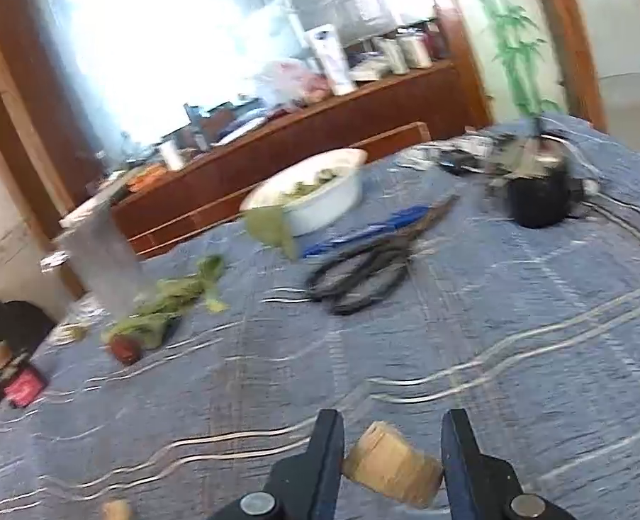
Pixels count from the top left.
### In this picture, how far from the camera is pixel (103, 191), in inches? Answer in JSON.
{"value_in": 46}

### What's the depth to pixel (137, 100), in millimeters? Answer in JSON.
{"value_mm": 1260}

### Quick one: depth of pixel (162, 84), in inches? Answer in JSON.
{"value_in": 47}

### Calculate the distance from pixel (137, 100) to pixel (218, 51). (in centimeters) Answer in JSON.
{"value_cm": 36}

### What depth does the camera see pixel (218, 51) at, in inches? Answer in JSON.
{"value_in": 43}

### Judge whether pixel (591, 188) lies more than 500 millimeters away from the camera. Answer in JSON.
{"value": false}

